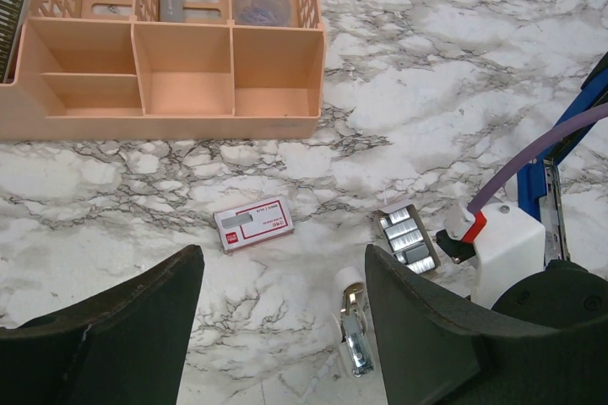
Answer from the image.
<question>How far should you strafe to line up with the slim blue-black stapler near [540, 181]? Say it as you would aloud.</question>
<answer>two hundred sixty-seven millimetres to the right</answer>
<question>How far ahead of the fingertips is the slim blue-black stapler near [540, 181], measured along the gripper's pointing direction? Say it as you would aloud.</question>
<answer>one hundred eighty-eight millimetres</answer>
